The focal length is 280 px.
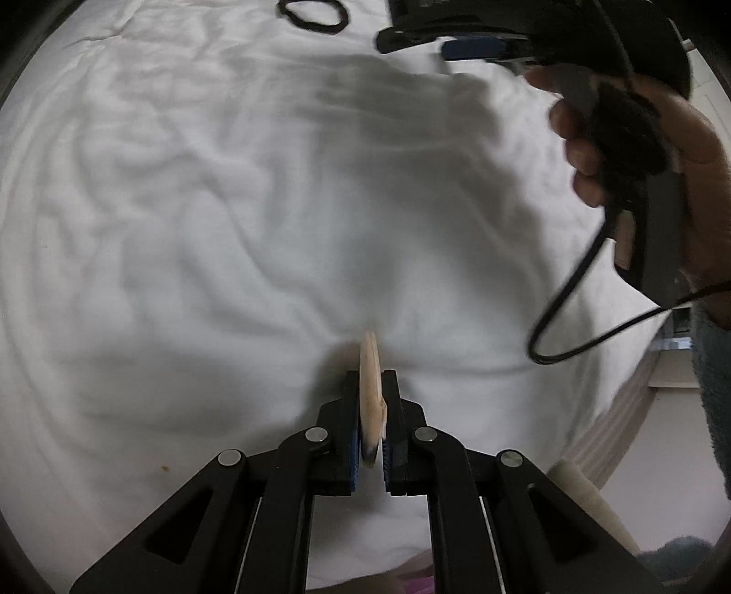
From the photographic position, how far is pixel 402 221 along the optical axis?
11.8cm

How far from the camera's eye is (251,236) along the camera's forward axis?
4.00 inches

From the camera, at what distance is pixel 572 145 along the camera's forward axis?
94 mm

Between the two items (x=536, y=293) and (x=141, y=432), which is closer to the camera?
(x=141, y=432)

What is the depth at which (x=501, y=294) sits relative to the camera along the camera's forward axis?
127mm

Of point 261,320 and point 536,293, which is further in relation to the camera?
point 536,293

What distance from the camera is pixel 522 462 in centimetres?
6.1

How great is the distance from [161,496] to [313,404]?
0.298ft

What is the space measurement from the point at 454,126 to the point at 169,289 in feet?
0.54

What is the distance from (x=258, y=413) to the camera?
0.320 ft

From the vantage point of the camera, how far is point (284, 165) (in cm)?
10.5

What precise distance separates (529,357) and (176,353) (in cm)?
16.9

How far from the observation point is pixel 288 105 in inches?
4.04

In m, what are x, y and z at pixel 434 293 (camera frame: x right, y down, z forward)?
(0.030, -0.006, 0.120)

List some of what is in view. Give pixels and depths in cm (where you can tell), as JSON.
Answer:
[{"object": "black cable", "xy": [566, 291]}, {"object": "white bed sheet", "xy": [205, 220], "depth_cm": 9.5}, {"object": "hair band", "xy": [315, 17]}]

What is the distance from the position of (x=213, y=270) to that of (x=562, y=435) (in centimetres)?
22.2

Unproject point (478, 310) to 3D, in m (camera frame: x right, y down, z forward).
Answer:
(0.052, 0.001, 0.124)
